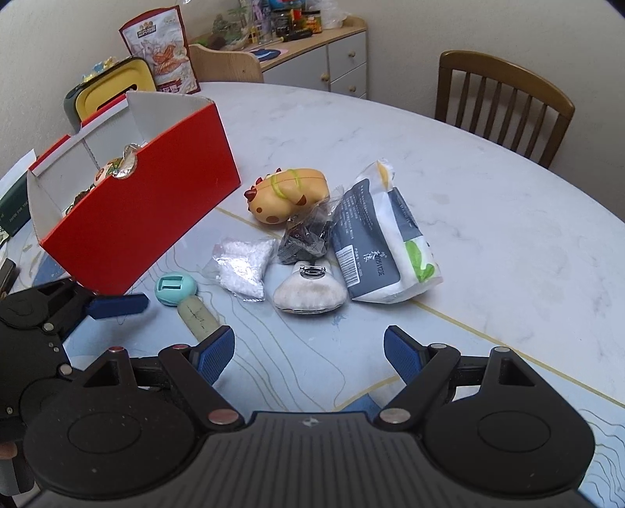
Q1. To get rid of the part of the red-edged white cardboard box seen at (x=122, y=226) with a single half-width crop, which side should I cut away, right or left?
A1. left

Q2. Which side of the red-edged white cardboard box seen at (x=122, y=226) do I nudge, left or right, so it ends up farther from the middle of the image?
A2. right

